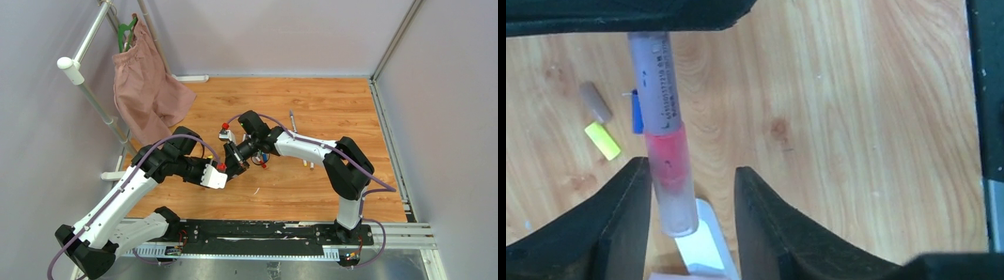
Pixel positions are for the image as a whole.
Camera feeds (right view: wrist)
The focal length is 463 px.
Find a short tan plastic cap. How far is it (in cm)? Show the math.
Position in the image: (595, 101)
Edge pixels: (582, 82), (606, 121)
Apparent size = √((606 - 582)² + (121 - 82)²) = 46 px
Actual size ≈ 3.4 cm
Distance from the camera = focal length × actual size / apparent size = 463 × 3.4 / 46 = 34.2 cm
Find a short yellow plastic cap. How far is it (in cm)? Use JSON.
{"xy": [602, 140], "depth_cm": 34.5}
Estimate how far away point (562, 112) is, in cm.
35.9
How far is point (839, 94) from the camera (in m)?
0.287
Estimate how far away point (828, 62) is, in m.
0.283
